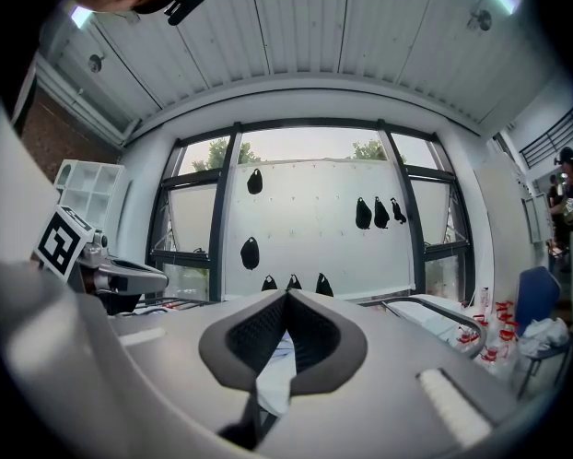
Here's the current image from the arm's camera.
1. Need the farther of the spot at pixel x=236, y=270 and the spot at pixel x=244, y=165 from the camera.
the spot at pixel x=244, y=165
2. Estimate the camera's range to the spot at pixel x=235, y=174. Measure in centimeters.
126 cm
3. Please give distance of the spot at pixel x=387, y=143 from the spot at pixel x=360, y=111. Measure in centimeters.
45 cm
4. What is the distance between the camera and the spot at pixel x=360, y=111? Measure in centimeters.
109 cm
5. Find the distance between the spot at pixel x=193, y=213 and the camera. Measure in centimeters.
129 cm
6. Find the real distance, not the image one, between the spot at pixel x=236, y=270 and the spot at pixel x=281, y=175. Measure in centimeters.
91 cm
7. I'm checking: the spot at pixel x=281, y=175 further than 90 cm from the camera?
yes
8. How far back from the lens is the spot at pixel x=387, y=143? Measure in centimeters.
110 cm
